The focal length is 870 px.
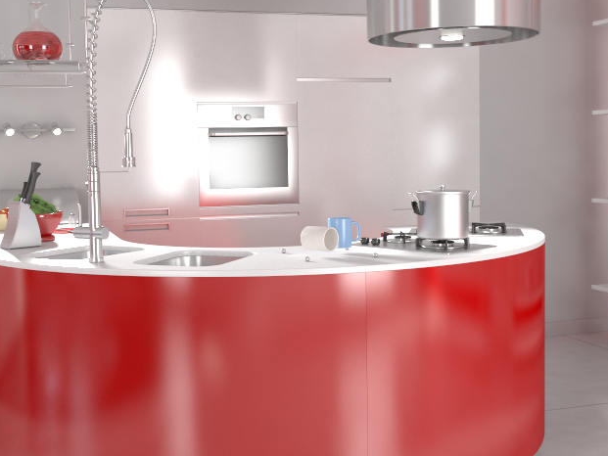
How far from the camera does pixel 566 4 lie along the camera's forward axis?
5.61 meters

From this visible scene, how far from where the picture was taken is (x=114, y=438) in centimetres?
271

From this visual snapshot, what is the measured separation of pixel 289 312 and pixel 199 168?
2426 mm

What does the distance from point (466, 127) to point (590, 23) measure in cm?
112

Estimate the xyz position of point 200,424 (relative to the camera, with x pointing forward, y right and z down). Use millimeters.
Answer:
(2644, -316, 597)

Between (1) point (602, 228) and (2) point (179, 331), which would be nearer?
(2) point (179, 331)

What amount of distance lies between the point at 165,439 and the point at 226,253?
2.38 feet

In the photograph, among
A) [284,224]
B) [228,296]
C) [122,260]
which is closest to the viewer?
[228,296]

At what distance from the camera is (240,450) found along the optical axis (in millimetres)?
2646

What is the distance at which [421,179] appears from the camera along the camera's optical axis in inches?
211

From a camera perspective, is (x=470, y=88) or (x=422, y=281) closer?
(x=422, y=281)

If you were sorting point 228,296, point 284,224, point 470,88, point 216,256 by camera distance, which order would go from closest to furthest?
point 228,296
point 216,256
point 284,224
point 470,88

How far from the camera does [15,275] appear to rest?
2.87 m

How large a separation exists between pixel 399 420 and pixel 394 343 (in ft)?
0.80

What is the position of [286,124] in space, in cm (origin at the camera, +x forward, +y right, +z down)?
(505, -10, -60)

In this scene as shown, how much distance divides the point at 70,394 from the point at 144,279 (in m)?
0.48

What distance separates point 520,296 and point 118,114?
2566 mm

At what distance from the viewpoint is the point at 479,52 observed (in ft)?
17.8

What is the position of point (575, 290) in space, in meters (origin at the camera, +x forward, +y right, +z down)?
(5.80, 1.77, 0.41)

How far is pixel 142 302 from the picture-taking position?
2.64 metres

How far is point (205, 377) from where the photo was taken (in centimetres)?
263

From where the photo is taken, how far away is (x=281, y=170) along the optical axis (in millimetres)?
5065

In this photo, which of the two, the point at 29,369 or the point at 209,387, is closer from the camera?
the point at 209,387
